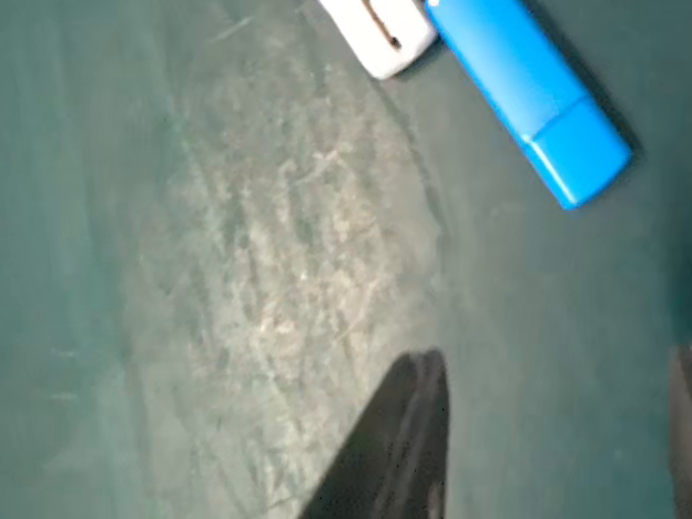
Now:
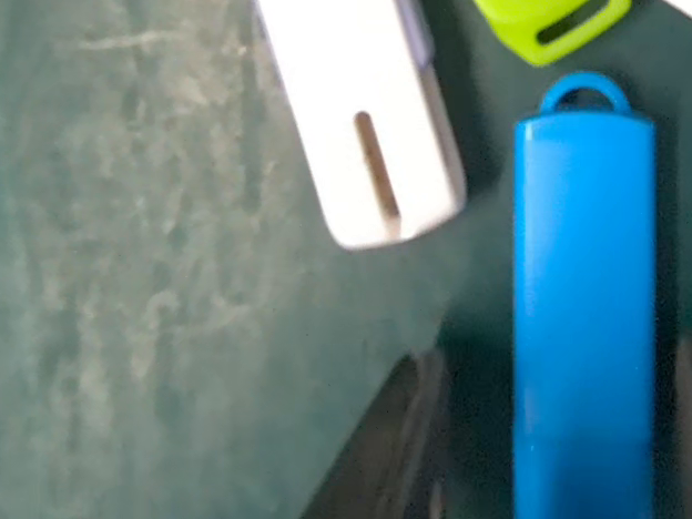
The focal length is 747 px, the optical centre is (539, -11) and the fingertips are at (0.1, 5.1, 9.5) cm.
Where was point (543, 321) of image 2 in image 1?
[491, 74]
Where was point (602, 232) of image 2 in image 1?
[496, 19]
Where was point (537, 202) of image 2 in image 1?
[452, 15]
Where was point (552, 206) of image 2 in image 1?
[461, 15]
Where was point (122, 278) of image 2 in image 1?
[260, 165]
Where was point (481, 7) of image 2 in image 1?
out of view
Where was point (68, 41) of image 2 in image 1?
[200, 42]
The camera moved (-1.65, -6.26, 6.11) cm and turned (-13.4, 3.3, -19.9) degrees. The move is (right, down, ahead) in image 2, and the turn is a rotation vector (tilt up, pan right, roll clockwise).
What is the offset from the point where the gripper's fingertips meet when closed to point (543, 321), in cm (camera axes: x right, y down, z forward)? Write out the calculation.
In image 1: (491, 74)
Lens distortion: small
Corrected for the turn = (491, 74) rotated by (13.4, -3.3, 19.9) degrees = (452, -127)
Disparity in y = -127 - 321 = -448 px
Pixels from centre = -127 - (-11) = -116 px
Depth = (focal length × move down - pixels from centre × move ahead) / disparity = (747 × (-6.26) - (-116) × 6.11) / (-448) = (-4676.22 - (-708.76)) / (-448) = -3967.46 / (-448) = 8.9 cm
Right of the camera ≈ 0.1 cm
Down from the camera ≈ 3.7 cm
From the fingertips = (right, down, depth) - fingertips = (0.1, 3.7, 8.9) - (0.1, 5.1, 9.5) = (0.0, -1.4, -0.6) cm
Between the fingers? maybe
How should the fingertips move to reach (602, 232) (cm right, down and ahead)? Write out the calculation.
In image 1: (496, 19)
Lens distortion: small
Corrected for the turn = (496, 19) rotated by (13.4, -3.3, 19.9) degrees = (475, -179)
Disparity in y = -179 - 232 = -411 px
Pixels from centre = -179 - (-11) = -168 px
Depth = (focal length × move down - pixels from centre × move ahead) / disparity = (747 × (-6.26) - (-168) × 6.11) / (-411) = (-4676.22 - (-1026.48)) / (-411) = -3649.74 / (-411) = 8.9 cm
Right of the camera ≈ 0.8 cm
Down from the camera ≈ 2.7 cm
From the fingertips = (right, down, depth) - fingertips = (0.8, 2.7, 8.9) - (0.1, 5.1, 9.5) = (0.7, -2.4, -0.6) cm
Between the fingers? no
